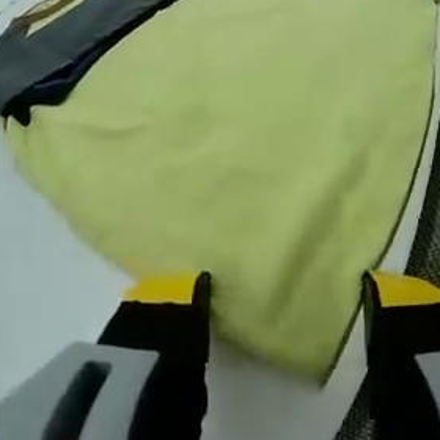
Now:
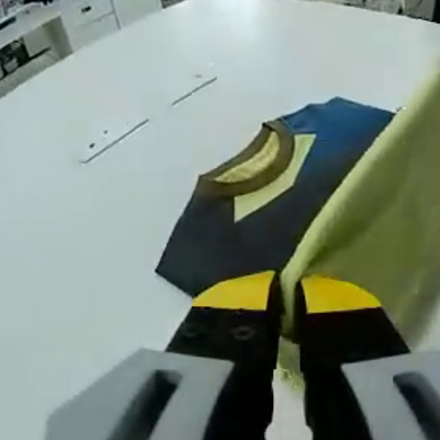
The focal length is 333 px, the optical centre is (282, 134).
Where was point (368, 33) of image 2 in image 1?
out of view
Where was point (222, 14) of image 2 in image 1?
out of view
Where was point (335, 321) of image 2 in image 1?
on the gripper
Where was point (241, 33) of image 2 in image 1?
out of view
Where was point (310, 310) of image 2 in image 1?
on the gripper
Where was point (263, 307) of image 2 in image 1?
on the gripper
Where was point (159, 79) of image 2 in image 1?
out of view
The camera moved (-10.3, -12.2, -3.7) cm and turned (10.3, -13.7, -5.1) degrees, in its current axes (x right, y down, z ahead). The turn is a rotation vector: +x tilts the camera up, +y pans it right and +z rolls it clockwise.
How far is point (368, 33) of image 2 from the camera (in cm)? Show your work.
Same point in image 1: out of view, so can't triangulate
Estimated depth ≈ 67.8 cm
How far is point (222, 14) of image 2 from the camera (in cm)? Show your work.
Same point in image 1: out of view, so can't triangulate
Estimated depth ≈ 89.1 cm
